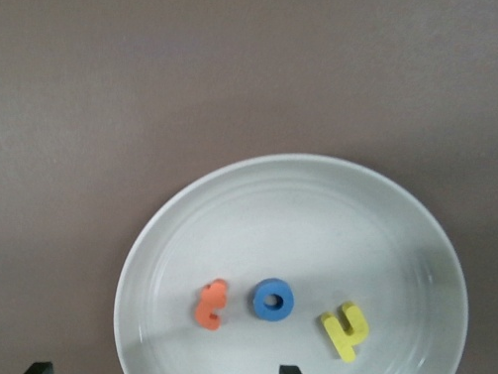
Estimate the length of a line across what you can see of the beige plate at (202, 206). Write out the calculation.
Actual span ≈ 19.6 cm
Edges: (116, 342), (463, 274)
Apparent span = √((463 - 116)² + (342 - 274)²) = 354 px
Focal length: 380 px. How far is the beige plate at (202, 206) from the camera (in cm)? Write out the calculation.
Depth = focal length × actual span / apparent span = 380 × 19.6 / 354 = 21.0 cm
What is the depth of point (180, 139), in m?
0.223
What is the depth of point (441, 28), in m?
0.200
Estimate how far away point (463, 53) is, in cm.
20.2
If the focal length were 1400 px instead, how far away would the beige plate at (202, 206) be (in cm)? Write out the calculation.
Depth = focal length × actual span / apparent span = 1400 × 19.6 / 354 = 77.5 cm
